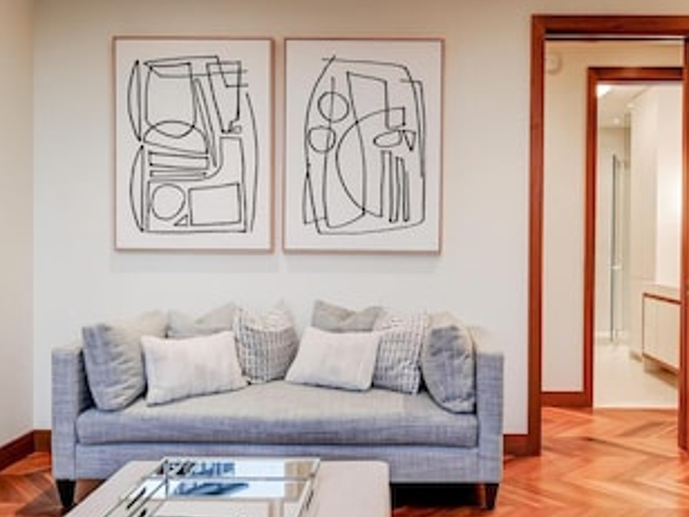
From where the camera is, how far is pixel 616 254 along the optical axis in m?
7.45

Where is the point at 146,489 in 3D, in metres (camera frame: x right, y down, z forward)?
(-0.52, 0.63, 1.91)

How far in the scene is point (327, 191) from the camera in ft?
11.9

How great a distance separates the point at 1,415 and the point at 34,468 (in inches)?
12.5

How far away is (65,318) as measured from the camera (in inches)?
153

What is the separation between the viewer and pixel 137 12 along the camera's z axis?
12.5 feet

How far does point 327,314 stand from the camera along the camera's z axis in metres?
3.45

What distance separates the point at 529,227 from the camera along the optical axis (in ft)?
11.5

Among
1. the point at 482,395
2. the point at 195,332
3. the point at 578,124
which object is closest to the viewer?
the point at 482,395

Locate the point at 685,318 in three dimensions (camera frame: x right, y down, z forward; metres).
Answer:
(1.91, 0.34, 3.45)

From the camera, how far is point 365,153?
3595mm

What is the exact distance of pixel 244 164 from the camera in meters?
3.68

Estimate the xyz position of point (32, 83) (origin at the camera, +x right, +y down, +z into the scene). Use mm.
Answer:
(-1622, -928, 3873)

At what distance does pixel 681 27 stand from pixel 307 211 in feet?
7.34

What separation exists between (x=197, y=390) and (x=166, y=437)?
246mm

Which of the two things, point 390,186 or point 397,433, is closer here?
point 397,433

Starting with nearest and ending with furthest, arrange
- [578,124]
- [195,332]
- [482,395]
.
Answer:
1. [482,395]
2. [195,332]
3. [578,124]

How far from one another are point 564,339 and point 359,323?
6.15 ft

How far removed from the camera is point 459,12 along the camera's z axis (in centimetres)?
355

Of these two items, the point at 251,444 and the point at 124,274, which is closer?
the point at 251,444

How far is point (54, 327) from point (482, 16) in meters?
2.87

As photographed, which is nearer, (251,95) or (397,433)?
(397,433)

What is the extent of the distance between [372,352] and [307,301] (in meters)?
0.65
